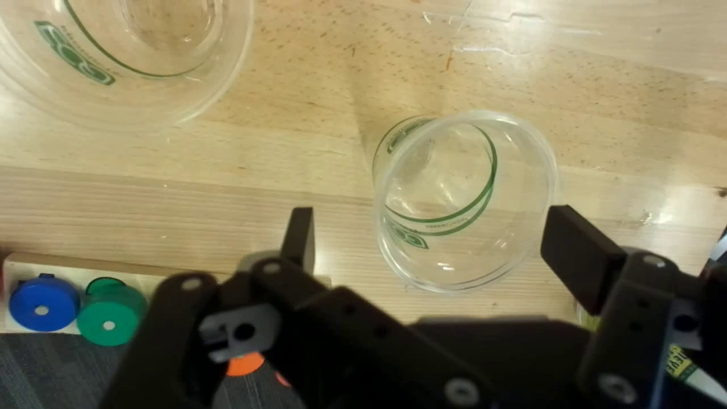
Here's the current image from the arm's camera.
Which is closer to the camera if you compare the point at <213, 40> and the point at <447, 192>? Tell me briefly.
Pretty sure it's the point at <213, 40>.

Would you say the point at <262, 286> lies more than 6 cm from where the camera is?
yep

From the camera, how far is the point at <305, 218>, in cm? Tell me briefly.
It's roughly 14.3 cm from the lens.

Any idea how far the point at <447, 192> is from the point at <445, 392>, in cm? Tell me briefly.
Best guess: 26.3 cm.

